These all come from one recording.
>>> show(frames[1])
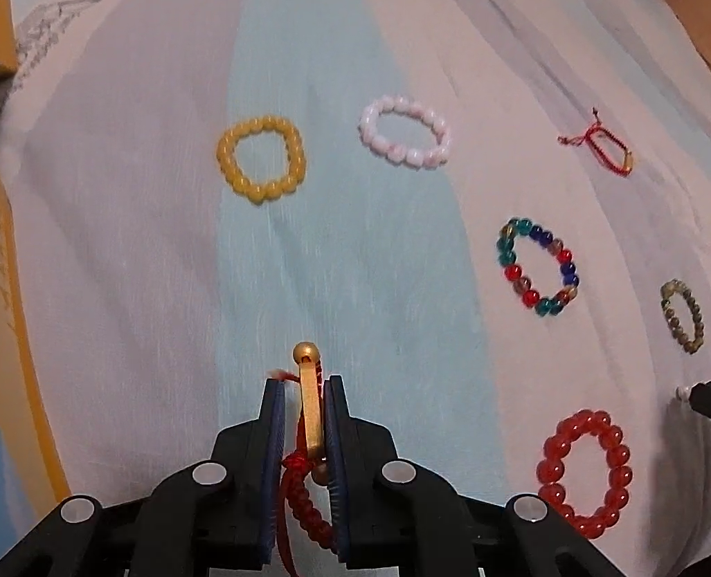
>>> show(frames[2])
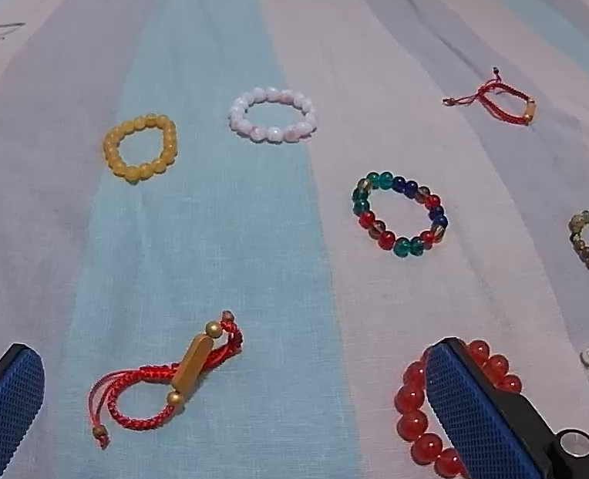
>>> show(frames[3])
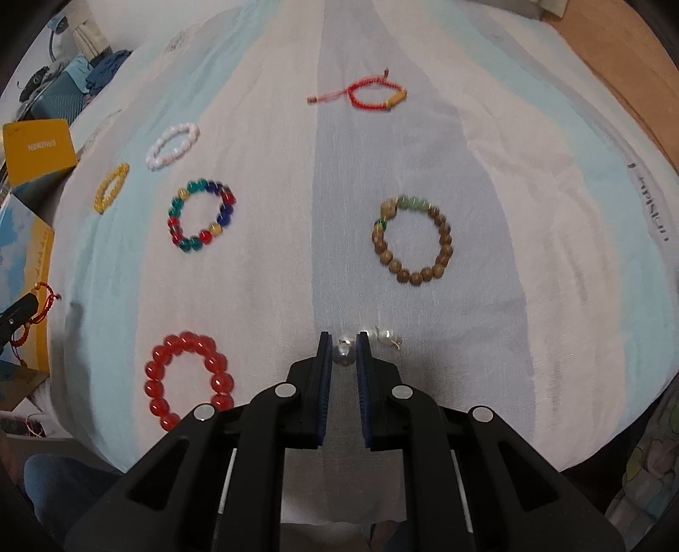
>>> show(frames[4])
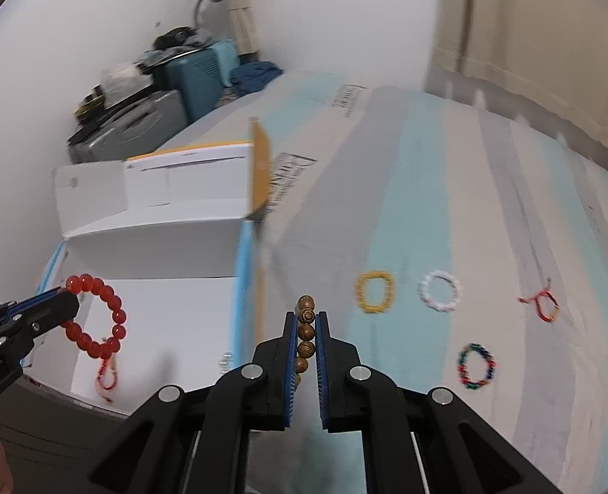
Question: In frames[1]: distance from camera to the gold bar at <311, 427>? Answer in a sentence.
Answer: The scene depth at the gold bar at <311, 427> is 11.2 cm.

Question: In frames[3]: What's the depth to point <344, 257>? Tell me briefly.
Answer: The z-distance from the camera to point <344, 257> is 16.7 cm.

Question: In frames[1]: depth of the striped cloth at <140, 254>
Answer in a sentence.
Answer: The distance from the camera to the striped cloth at <140, 254> comes out to 20.2 cm.

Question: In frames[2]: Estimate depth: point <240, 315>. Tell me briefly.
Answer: From the lens, point <240, 315> is about 24.6 cm away.

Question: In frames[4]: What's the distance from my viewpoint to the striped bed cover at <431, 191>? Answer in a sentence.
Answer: The z-distance from the camera to the striped bed cover at <431, 191> is 53.5 cm.

